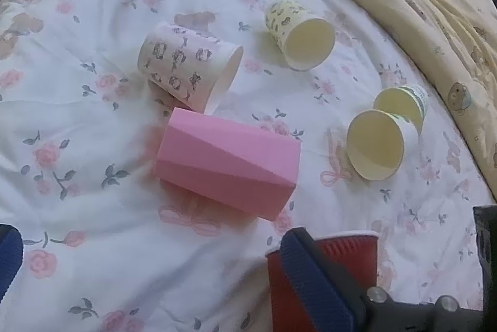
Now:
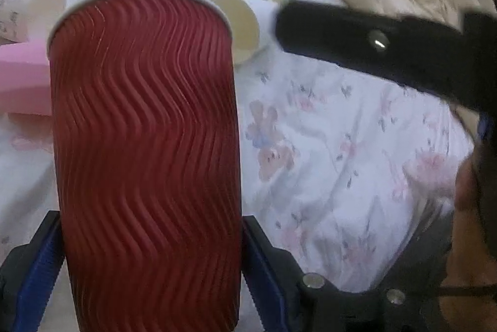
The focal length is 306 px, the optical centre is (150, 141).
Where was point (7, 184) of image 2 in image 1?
[149, 256]
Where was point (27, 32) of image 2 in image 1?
[207, 102]
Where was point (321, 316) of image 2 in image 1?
on the gripper
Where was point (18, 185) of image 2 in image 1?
[160, 260]
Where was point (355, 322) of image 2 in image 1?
on the gripper
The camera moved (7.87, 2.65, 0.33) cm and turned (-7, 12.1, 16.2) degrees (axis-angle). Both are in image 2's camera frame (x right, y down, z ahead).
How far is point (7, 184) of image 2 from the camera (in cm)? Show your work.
Same point in image 1: (149, 256)
Lens distortion: too large to triangulate
Depth by eye ≈ 20.2 cm
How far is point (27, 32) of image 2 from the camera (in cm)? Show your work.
Same point in image 1: (207, 102)
Lens distortion: too large to triangulate
Depth by eye ≈ 22.0 cm
